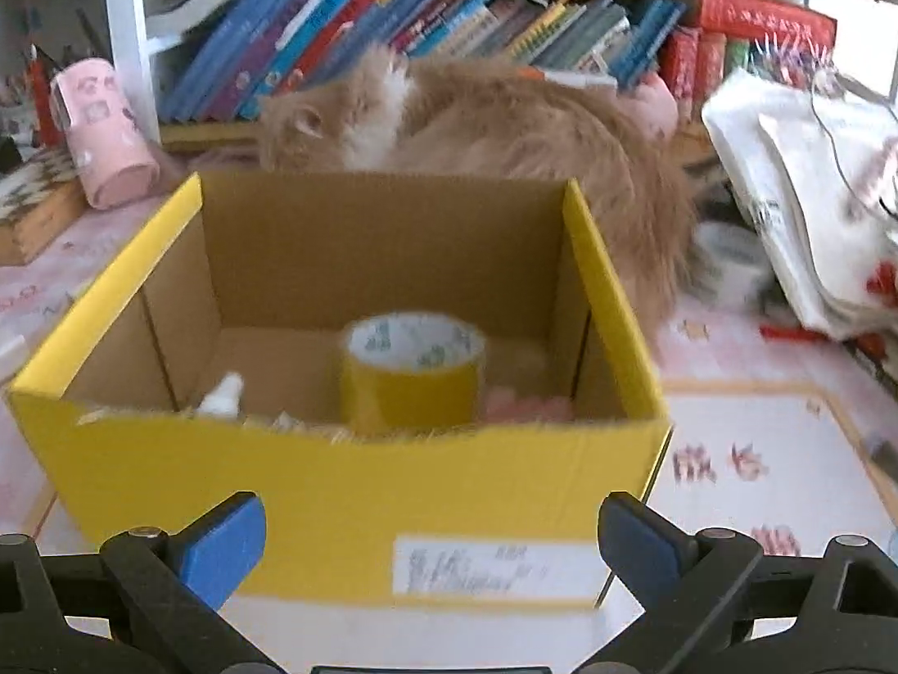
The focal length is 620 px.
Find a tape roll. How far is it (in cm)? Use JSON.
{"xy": [396, 346], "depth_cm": 35.5}
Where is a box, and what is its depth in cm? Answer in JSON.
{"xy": [250, 273], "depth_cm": 39.5}
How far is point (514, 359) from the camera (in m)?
0.401
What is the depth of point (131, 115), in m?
0.576
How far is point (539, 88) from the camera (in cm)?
50.6
